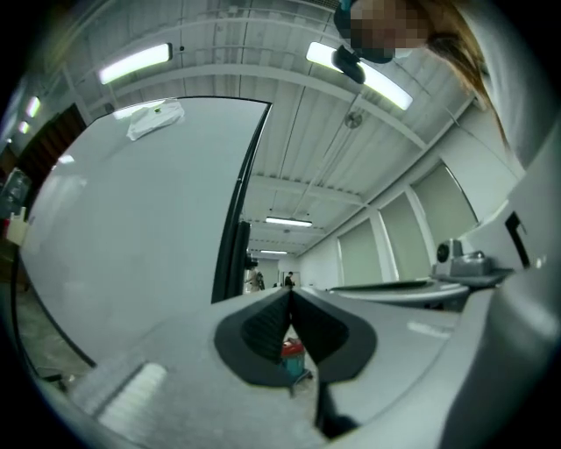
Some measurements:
I'd like the distance from the camera to point (221, 115). Tell me briefly. 1.0 ft from the camera.
From the viewpoint of this shot, is point (307, 195) under 4 ft away? No.
hey which is further back, point (321, 153) or point (223, 127)
Tell me briefly. Point (321, 153), I'd say.
what depth is point (399, 204) at
Tell me briefly. 6.3 ft from the camera.
How far from the camera would you say point (322, 275) is? Tell me briefly. Roughly 12.4 ft.
Estimate how far point (307, 195) lies from point (322, 275) in the physical scene. Tell me briefly. Roughly 8.4 ft in a straight line.
